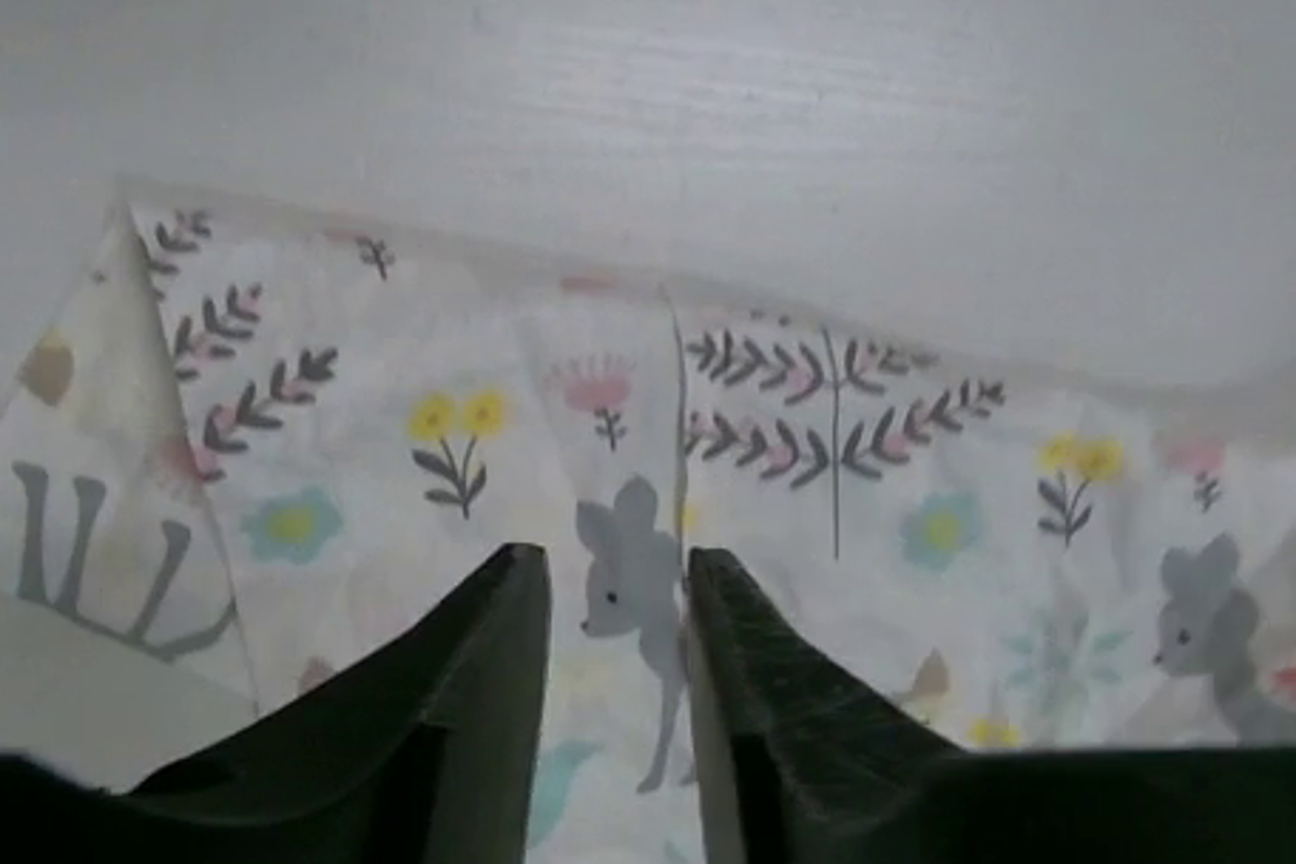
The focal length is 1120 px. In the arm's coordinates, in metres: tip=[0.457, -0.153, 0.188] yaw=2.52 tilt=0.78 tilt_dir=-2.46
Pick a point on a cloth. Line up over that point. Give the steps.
Cloth: pixel (282, 422)
Going straight down, the gripper lands at: (479, 421)
Error right in the picture ≈ -0.052 m
Error up in the picture ≈ 0.002 m
Picture right, in the arm's axes = (cos(yaw), sin(yaw)) = (cos(2.52), sin(2.52)) = (-0.813, 0.582)
Picture up, in the arm's axes = (-sin(yaw), cos(yaw)) = (-0.582, -0.813)
Move = error right × picture right + error up × picture up = -0.052 × (-0.813, 0.582) + 0.002 × (-0.582, -0.813) = (0.041, -0.032) m
Target = tip + move = (0.457, -0.153) + (0.041, -0.032) = (0.498, -0.185) m
Length of the move = √(0.041² + (-0.032)²) = 0.052 m
Already lined up (within 0.02 m)? 0.052 ≥ 0.02, so no
